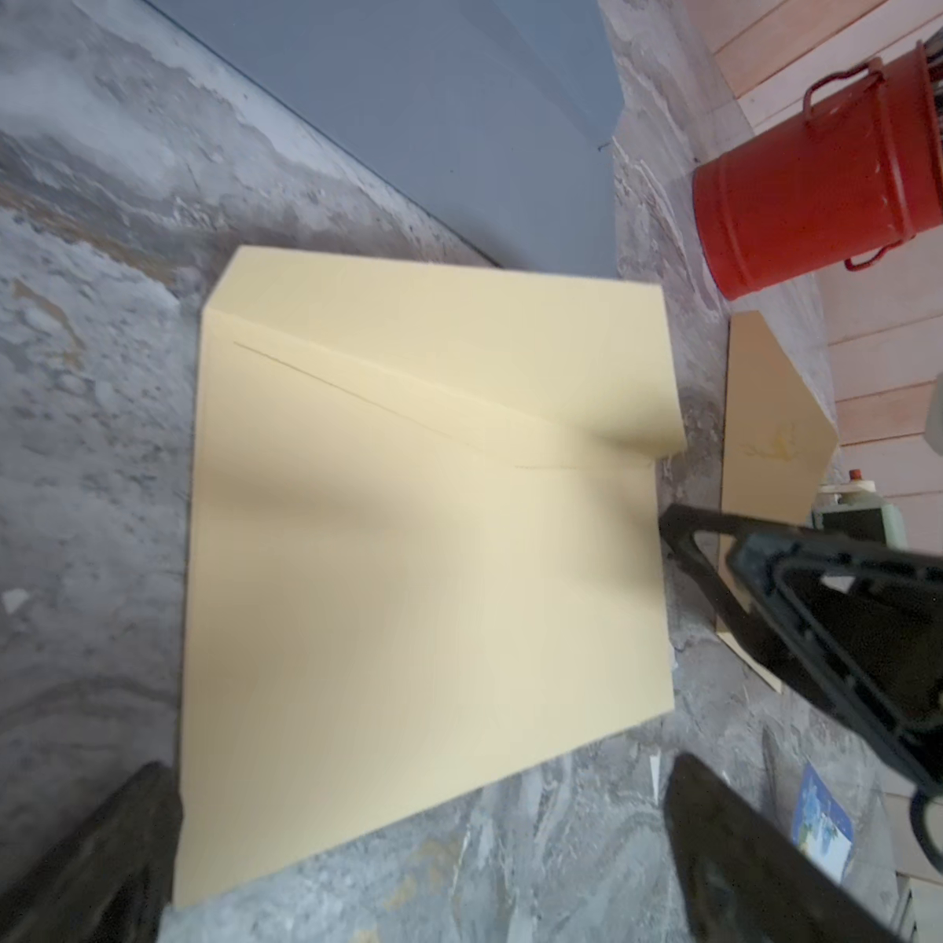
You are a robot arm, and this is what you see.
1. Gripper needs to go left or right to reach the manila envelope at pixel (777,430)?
Right
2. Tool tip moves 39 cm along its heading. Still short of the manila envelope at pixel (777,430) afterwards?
No
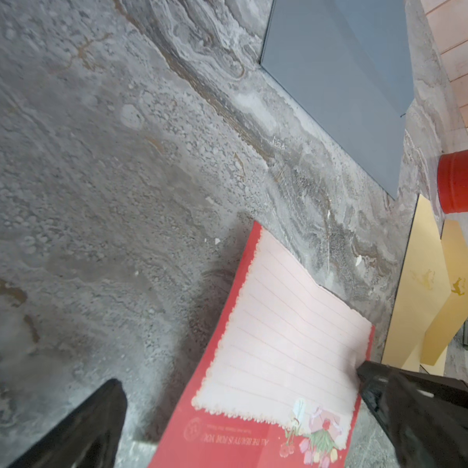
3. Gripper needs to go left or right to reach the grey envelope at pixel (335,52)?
Right
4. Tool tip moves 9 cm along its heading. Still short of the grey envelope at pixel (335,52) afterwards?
Yes
